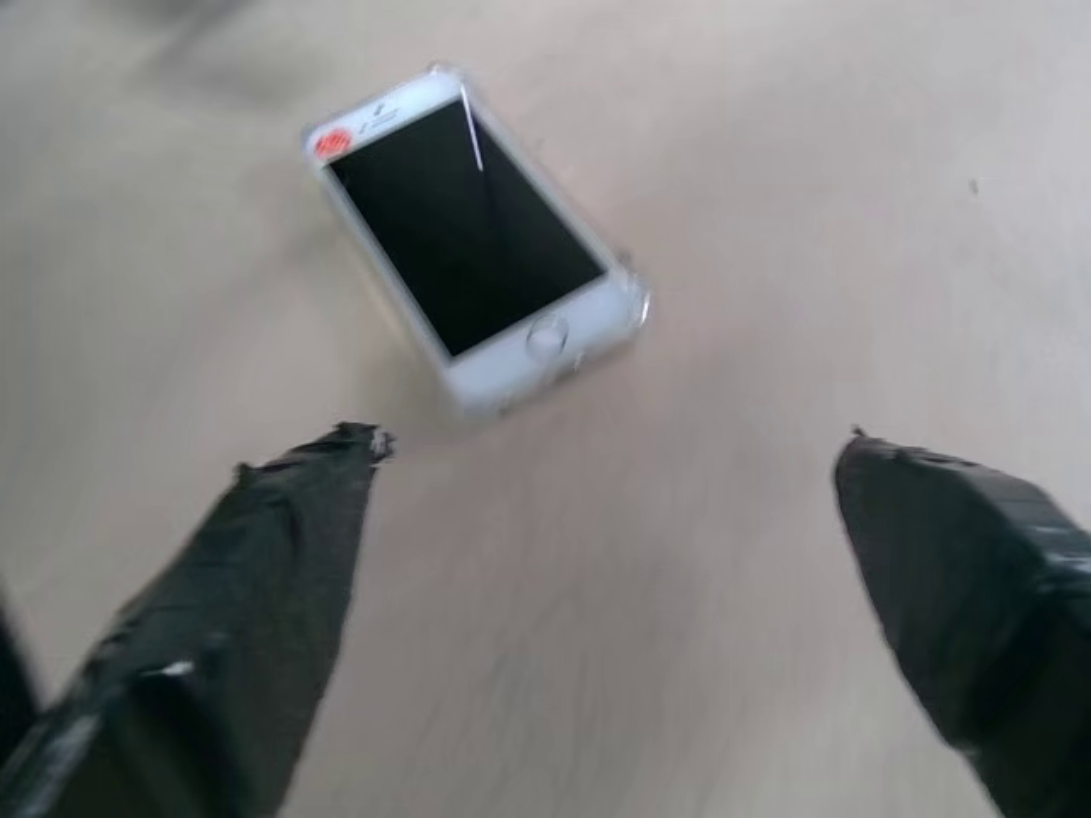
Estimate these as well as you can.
the white smartphone near (508, 288) width (real) - 6 centimeters
the white smartphone near (508, 288) depth value - 19 centimeters
